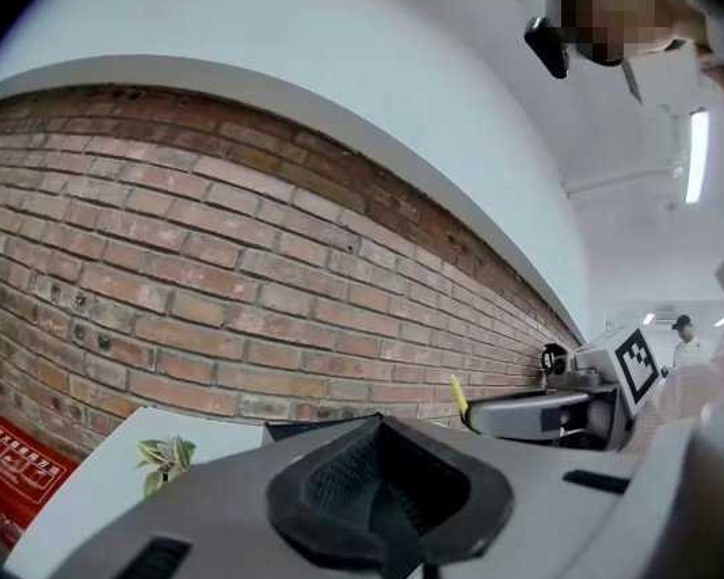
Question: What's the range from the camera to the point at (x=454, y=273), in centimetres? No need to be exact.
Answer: about 67 centimetres

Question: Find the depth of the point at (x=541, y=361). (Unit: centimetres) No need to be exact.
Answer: about 97 centimetres

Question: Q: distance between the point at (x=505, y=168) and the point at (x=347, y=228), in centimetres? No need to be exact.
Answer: about 75 centimetres

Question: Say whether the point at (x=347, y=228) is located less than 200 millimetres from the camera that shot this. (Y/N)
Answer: N

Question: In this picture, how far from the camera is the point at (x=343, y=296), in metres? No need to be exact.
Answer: about 0.48 metres

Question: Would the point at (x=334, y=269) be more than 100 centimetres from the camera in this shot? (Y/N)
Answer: N

